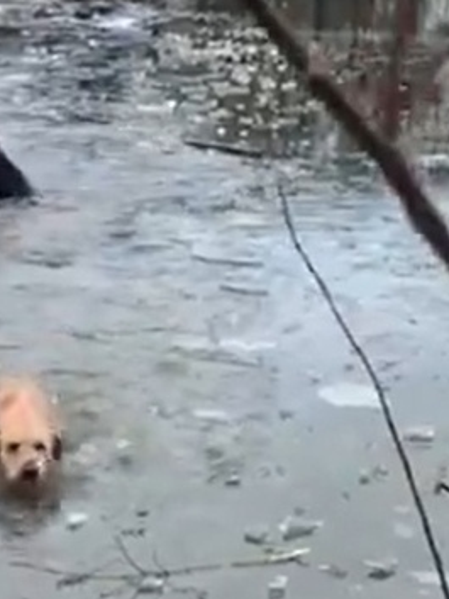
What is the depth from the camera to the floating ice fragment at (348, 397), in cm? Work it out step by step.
Edges: (317, 393), (378, 396)
Physical size across the view ~ 25.8 cm
Apparent size = sqrt((378 - 317)**2 + (396 - 393)**2) = 61 px
Focal length ~ 2370 px
Depth = focal length * physical size / apparent size = 2370 * 25.8 / 61 = 1002.4 cm
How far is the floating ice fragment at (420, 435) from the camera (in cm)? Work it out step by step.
Edges: (402, 434), (435, 434)
Physical size across the view ~ 13.1 cm
Apparent size = 435 - 402 = 33 px
Depth = focal length * physical size / apparent size = 2370 * 13.1 / 33 = 940.8 cm
